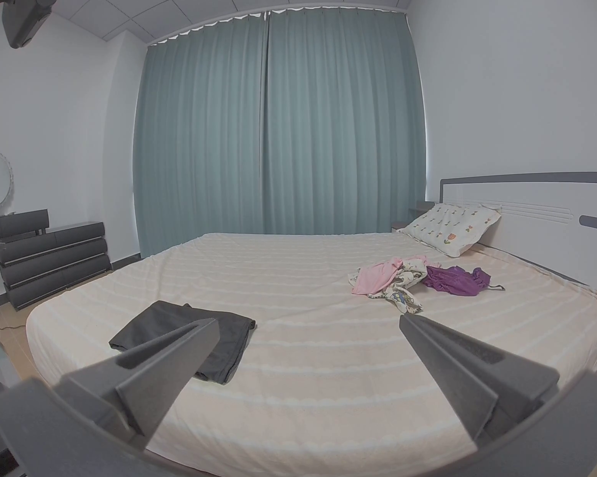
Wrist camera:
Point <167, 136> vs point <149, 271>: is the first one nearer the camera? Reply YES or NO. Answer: NO
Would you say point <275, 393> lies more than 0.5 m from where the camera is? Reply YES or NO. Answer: NO
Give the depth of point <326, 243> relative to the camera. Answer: About 1.34 m.
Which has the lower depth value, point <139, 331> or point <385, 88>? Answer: It's point <139, 331>.
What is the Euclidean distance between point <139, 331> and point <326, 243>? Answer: Somewhere around 1.13 m.
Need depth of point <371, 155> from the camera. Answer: The depth is 1.72 m.
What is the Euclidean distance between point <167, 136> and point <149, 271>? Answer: Somewhere around 1.85 m.
